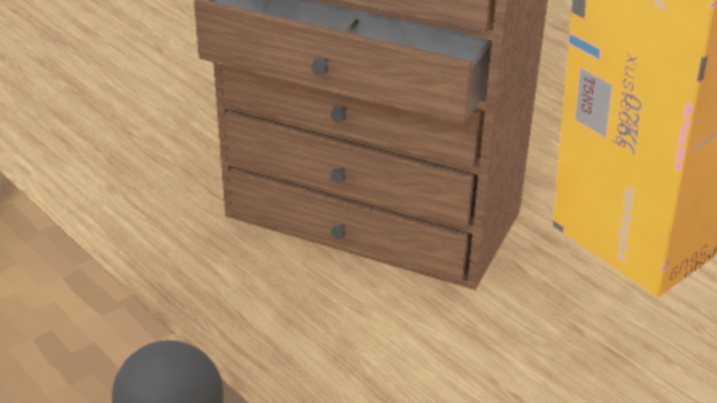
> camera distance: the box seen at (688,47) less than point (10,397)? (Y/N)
Y
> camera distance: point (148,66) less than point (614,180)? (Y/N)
N
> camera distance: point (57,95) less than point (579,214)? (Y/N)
N
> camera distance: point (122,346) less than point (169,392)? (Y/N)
N
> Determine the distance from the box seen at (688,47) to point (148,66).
231.9cm
